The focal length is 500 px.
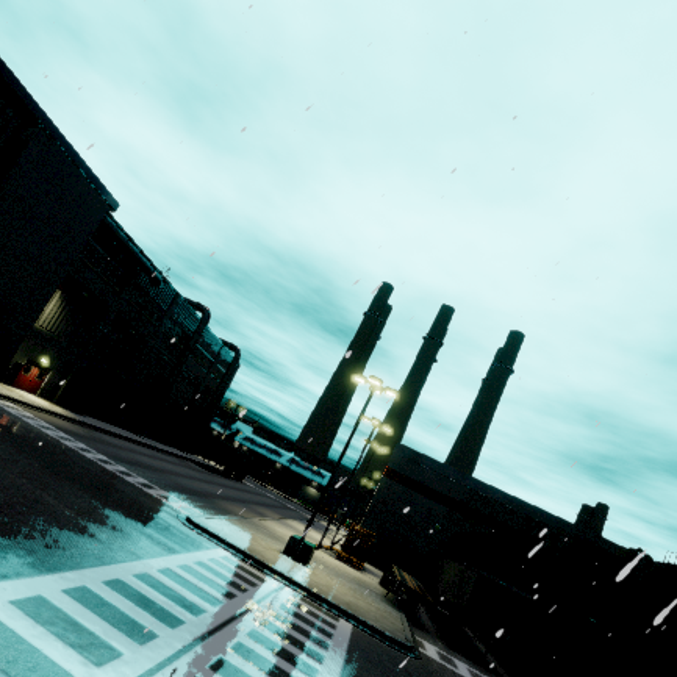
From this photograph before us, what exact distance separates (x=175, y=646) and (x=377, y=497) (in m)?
38.0

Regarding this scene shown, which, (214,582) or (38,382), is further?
(38,382)

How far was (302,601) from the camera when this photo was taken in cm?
1782

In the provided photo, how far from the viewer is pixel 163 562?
13.5 m

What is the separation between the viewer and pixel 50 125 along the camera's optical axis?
3546 mm

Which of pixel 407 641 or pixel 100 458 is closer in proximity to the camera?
pixel 407 641

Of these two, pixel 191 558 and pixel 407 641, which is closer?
pixel 191 558

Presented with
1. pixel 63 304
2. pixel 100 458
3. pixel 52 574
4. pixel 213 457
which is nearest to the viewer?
pixel 52 574

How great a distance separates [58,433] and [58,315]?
44.3 feet

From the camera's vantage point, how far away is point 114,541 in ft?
42.5

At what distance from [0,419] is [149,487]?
776 centimetres

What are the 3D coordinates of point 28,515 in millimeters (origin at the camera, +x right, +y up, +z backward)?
(-7691, -4432, -11403)

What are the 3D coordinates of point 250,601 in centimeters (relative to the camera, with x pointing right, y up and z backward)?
(-266, -794, -1432)

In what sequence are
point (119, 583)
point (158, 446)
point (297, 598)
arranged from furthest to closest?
point (158, 446) → point (297, 598) → point (119, 583)

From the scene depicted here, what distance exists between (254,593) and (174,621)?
5.95 meters

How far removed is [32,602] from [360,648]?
11436 mm

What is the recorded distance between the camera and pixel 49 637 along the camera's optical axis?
6.86 m

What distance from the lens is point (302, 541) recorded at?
78.8 feet

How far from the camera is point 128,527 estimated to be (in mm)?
15115

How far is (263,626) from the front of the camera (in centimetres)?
1268

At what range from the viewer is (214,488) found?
4160cm

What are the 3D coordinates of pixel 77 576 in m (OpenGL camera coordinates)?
(-5.38, -4.93, -9.49)

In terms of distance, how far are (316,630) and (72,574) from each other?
840 centimetres
